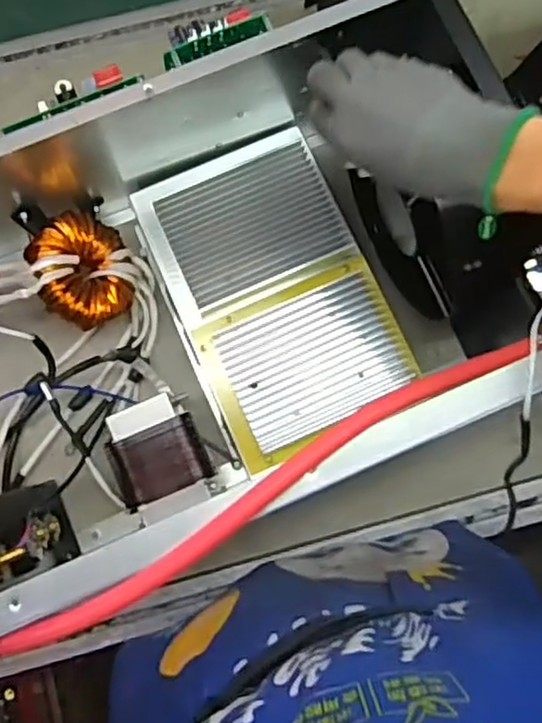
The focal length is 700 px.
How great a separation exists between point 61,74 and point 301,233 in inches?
14.21

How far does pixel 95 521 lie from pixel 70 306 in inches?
9.67

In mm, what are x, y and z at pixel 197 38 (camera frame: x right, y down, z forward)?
(-58, -257, 522)

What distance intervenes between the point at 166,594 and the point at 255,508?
0.320 m

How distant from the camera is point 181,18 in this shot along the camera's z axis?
80.3 centimetres

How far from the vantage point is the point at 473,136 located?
41.6cm

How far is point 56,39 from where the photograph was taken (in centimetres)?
79.7

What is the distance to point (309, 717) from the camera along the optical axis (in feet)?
1.141

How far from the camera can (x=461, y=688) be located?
336 millimetres

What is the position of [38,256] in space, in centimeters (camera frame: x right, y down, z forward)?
(-22.0, -10.1, 64.1)

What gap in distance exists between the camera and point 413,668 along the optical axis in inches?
14.24

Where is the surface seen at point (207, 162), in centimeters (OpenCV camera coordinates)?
(-6.8, -21.4, 71.9)

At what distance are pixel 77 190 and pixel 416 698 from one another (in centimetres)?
54.5

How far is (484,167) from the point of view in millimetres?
418

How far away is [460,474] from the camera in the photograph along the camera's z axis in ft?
2.617

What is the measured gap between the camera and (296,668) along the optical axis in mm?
417

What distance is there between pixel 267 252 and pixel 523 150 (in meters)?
0.324

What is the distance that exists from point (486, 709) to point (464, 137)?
0.294 m
